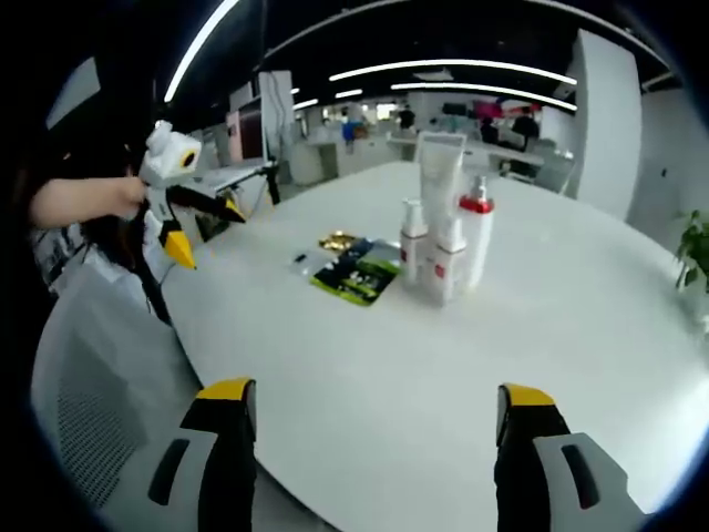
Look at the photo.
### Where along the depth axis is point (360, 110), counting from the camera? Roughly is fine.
3.15 m from the camera.

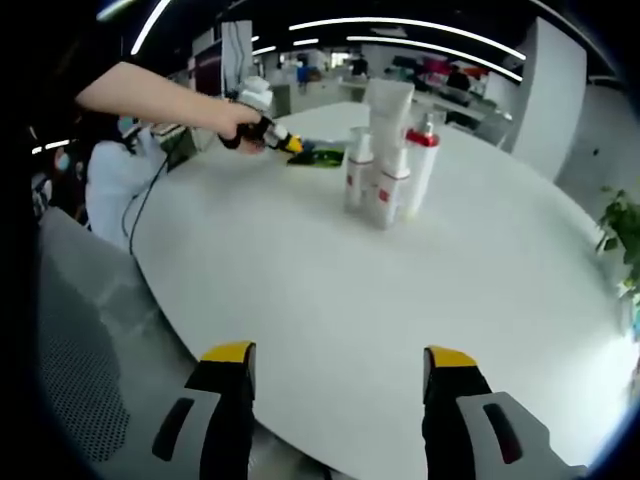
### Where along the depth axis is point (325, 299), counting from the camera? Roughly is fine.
0.21 m from the camera.

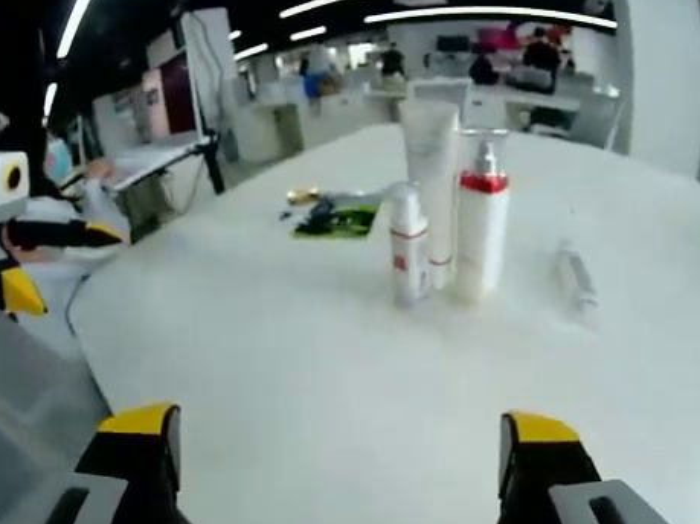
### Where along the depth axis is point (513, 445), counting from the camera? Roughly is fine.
0.08 m from the camera.

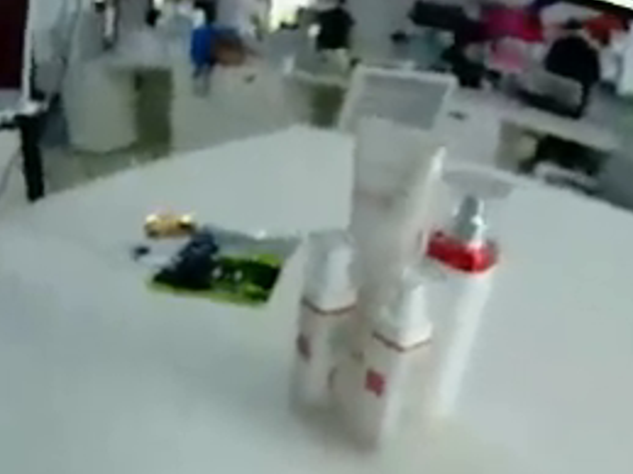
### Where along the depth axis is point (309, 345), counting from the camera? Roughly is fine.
0.31 m from the camera.

